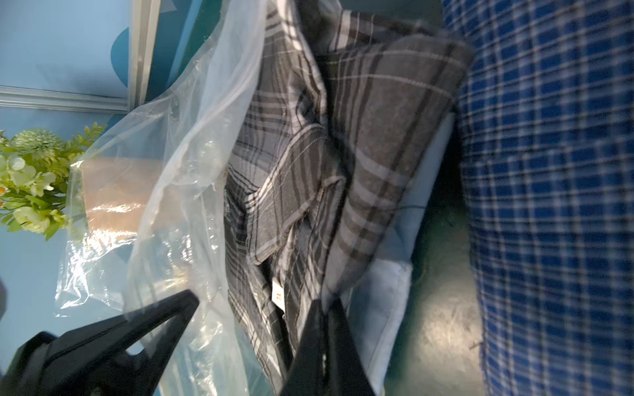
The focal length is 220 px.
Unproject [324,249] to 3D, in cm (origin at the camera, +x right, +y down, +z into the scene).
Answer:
(0.4, 2.4, 10.1)

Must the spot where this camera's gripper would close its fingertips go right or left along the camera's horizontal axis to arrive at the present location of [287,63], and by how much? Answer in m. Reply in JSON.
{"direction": "left", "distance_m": 0.021}

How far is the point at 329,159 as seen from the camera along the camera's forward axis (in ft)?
0.343

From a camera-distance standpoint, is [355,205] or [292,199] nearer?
[355,205]

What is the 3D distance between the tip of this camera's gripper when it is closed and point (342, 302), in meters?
0.010

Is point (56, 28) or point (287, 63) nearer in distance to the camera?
point (287, 63)

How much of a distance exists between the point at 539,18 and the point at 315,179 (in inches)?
3.61

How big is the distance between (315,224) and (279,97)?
82mm

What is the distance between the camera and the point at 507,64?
74 mm

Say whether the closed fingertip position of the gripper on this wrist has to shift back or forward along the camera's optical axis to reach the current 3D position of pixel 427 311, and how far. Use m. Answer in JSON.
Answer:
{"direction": "forward", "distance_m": 0.032}

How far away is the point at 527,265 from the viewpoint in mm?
76

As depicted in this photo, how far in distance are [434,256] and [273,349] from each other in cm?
13.9

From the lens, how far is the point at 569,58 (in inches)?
2.54

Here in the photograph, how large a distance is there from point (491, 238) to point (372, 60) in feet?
0.256

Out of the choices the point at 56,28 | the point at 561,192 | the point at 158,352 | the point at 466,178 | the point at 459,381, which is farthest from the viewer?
the point at 56,28

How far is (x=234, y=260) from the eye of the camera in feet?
0.712

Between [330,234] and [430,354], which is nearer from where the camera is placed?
[330,234]

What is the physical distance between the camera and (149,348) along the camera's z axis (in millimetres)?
156

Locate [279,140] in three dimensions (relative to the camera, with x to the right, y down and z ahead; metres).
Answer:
(-0.024, -0.033, 0.151)

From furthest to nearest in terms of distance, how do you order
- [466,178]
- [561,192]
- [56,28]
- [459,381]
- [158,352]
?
[56,28], [158,352], [459,381], [466,178], [561,192]

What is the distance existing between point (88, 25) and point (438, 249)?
622 millimetres

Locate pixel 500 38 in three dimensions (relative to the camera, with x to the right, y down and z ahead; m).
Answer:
(0.062, -0.048, 0.074)

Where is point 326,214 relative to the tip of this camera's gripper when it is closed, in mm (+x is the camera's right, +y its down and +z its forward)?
(0, -41, 9)

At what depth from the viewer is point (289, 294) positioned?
14.0 centimetres

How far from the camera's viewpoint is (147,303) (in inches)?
6.05

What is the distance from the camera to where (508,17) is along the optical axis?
0.072 metres

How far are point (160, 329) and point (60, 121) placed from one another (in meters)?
0.724
